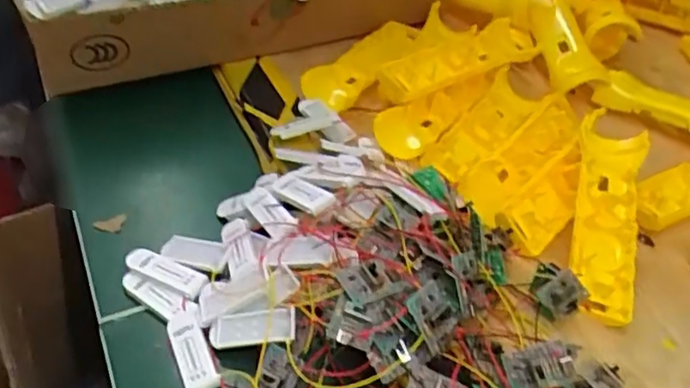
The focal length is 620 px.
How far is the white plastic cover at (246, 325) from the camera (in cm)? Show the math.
Endpoints: (208, 333), (295, 323)
Actual span ≈ 5.4 cm
Span in pixels = √((295 - 208)² + (333 - 323)²) = 88 px
Distance = focal length × actual span / span in pixels = 620 × 5.4 / 88 = 38.0 cm
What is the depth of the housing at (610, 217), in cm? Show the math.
Endpoints: (600, 108), (619, 326)
Actual span ≈ 15.2 cm
Span in pixels = √((619 - 600)² + (326 - 108)²) = 219 px
Distance = focal length × actual span / span in pixels = 620 × 15.2 / 219 = 43.0 cm
